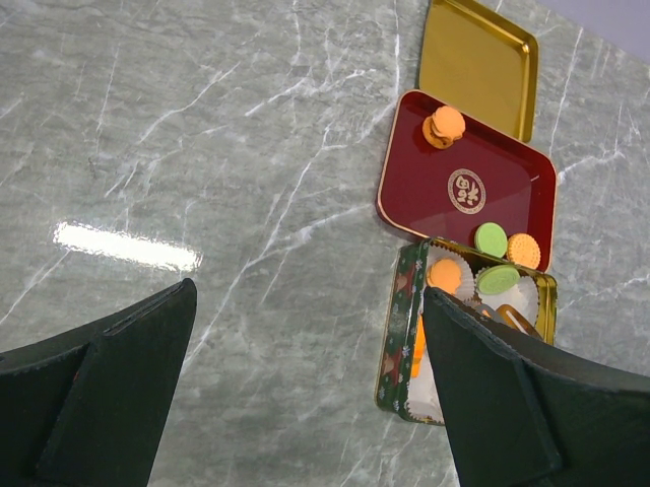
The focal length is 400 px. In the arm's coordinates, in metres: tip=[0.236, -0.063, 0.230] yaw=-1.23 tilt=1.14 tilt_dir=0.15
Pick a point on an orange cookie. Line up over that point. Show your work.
Orange cookie: at (524, 253)
Where the gripper would land: (223, 316)
Error right in the image ≈ 0.342 m
Error up in the image ≈ 0.084 m
Image right, in the arm's axes = (cos(yaw), sin(yaw)) = (cos(-1.23), sin(-1.23)) = (0.334, -0.942)
Image up, in the arm's axes = (-sin(yaw), cos(yaw)) = (0.942, 0.334)
Move = error right × image right + error up × image up = 0.342 × (0.334, -0.942) + 0.084 × (0.942, 0.334) = (0.193, -0.294) m
Goal = tip + move = (0.236, -0.063) + (0.193, -0.294) = (0.429, -0.357) m
Distance to move = √(0.193² + (-0.294)²) = 0.352 m
Lined up already (within 0.02 m)? 0.352 ≥ 0.02, so no
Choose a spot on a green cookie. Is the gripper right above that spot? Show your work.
Green cookie: at (498, 279)
Where the gripper would land: (223, 316)
Error right in the image ≈ 0.281 m
Error up in the image ≈ 0.046 m
Image right, in the arm's axes = (cos(yaw), sin(yaw)) = (cos(-1.23), sin(-1.23)) = (0.334, -0.942)
Image up, in the arm's axes = (-sin(yaw), cos(yaw)) = (0.942, 0.334)
Move = error right × image right + error up × image up = 0.281 × (0.334, -0.942) + 0.046 × (0.942, 0.334) = (0.137, -0.249) m
Goal = tip + move = (0.236, -0.063) + (0.137, -0.249) = (0.373, -0.312) m
Distance to move = √(0.137² + (-0.249)²) = 0.284 m
Lined up (within 0.02 m)? 0.284 ≥ 0.02, so no
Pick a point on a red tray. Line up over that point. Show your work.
Red tray: at (506, 187)
Where the gripper would land: (223, 316)
Error right in the image ≈ 0.332 m
Error up in the image ≈ 0.169 m
Image right, in the arm's axes = (cos(yaw), sin(yaw)) = (cos(-1.23), sin(-1.23)) = (0.334, -0.942)
Image up, in the arm's axes = (-sin(yaw), cos(yaw)) = (0.942, 0.334)
Move = error right × image right + error up × image up = 0.332 × (0.334, -0.942) + 0.169 × (0.942, 0.334) = (0.270, -0.256) m
Goal = tip + move = (0.236, -0.063) + (0.270, -0.256) = (0.506, -0.319) m
Distance to move = √(0.270² + (-0.256)²) = 0.372 m
Lined up already (within 0.02 m)? 0.372 ≥ 0.02, so no
